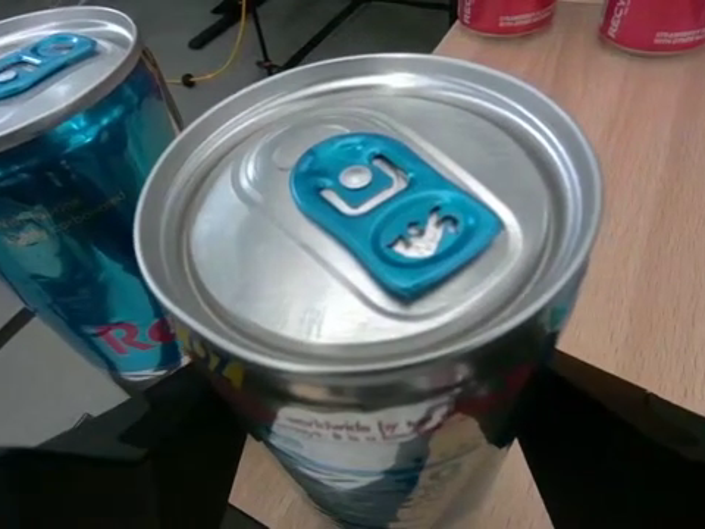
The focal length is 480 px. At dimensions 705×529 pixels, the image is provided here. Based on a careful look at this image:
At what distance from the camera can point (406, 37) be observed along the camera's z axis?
7.783 ft

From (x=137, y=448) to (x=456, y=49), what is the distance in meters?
0.335

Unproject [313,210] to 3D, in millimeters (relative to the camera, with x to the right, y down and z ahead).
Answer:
(-6, -8, 68)

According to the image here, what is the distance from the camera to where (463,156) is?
0.242ft

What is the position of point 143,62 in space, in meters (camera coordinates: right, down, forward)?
(-0.039, -0.038, 0.087)

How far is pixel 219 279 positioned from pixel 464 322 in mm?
33

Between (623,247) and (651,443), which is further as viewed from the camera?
(623,247)

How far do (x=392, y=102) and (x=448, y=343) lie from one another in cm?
4.4

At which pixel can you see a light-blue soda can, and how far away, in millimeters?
[367, 221], 66 millimeters

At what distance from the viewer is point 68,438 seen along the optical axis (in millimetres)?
58

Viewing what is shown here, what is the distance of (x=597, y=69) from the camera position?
0.973ft

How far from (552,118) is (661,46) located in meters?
0.283

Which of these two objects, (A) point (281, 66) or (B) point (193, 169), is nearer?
(B) point (193, 169)

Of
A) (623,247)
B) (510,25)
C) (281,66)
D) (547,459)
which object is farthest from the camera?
(281,66)

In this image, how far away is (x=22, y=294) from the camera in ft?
0.314

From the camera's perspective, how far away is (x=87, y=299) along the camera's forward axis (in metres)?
0.096

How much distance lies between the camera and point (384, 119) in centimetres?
7.8

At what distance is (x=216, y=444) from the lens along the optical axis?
0.079m
